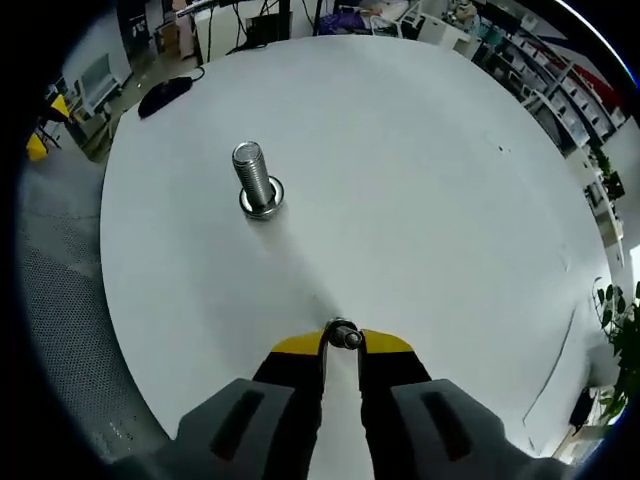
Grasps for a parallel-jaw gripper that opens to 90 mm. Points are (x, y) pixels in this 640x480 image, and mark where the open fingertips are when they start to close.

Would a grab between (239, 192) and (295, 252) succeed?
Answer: No

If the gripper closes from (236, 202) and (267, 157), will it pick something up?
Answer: Yes

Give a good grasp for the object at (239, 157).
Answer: [[231, 194], [279, 169]]

